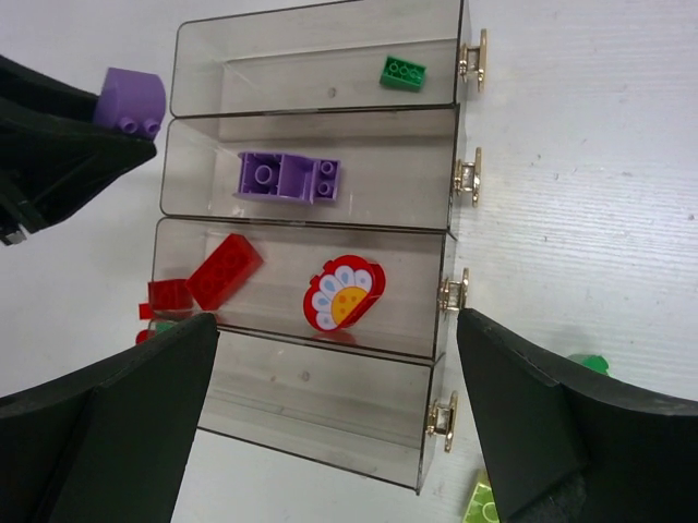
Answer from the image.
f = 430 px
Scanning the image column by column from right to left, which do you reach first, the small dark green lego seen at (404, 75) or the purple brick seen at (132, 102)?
The small dark green lego

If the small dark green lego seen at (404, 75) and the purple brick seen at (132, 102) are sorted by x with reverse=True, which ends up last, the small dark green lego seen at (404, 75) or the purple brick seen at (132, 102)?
The purple brick

